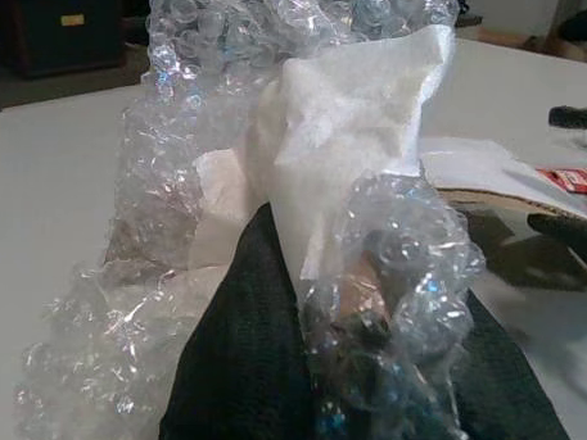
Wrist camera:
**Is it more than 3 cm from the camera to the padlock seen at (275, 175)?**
no padlock visible

**How far from the camera would you say the bubble wrap seen at (394, 253) is?**
roughly 6 cm

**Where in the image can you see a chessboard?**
no chessboard in this image

**Of the point at (442, 9) and the point at (437, 199), which sits deeper in the scene?**
the point at (442, 9)

